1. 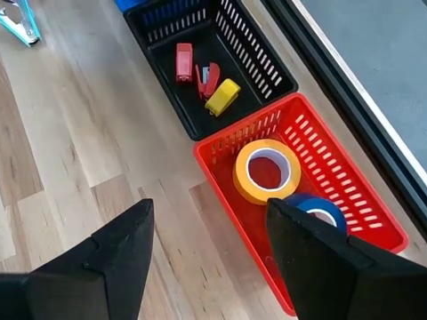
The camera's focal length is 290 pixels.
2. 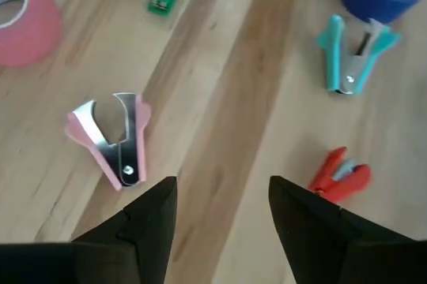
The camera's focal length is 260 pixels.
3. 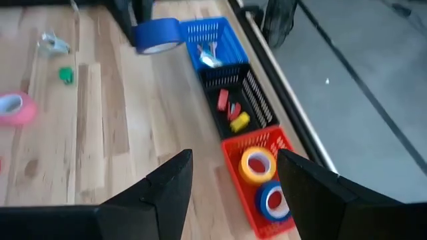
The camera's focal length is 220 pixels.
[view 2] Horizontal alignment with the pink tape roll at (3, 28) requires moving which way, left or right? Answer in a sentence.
To reach the pink tape roll at (3, 28), the hand has to go left.

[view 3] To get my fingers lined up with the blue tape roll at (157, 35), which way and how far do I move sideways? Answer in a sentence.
Taken left-right from the claw, the blue tape roll at (157, 35) is located 3.1 inches to the left.

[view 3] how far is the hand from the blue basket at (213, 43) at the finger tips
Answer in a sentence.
The Euclidean distance from the gripper fingertips to the blue basket at (213, 43) is 17.6 inches.

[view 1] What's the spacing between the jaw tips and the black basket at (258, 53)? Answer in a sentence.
The black basket at (258, 53) sits 9.2 inches from the gripper's fingertips.

